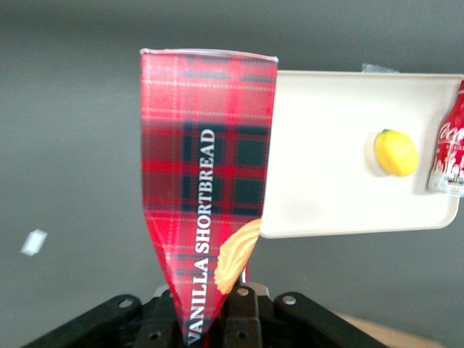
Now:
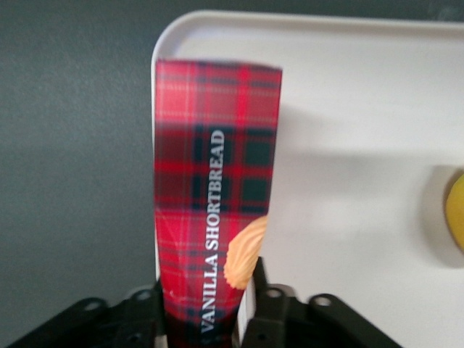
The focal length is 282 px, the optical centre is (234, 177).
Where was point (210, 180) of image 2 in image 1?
moved
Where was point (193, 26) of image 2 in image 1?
hidden
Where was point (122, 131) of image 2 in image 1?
hidden
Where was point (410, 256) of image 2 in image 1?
[361, 172]
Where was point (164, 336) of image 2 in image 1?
on the gripper
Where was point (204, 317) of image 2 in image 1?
moved
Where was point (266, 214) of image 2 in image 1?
moved
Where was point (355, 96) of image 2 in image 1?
[334, 100]
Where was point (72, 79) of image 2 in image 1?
hidden
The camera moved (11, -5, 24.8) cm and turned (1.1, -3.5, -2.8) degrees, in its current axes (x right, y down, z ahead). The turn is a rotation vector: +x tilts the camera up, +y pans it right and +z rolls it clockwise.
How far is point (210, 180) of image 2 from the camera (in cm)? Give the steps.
Match in image 1: it moved, so can't triangulate
Estimated depth ≈ 9.5 cm
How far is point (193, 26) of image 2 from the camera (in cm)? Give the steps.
Match in image 1: hidden, so can't triangulate
Estimated depth ≈ 18.1 cm
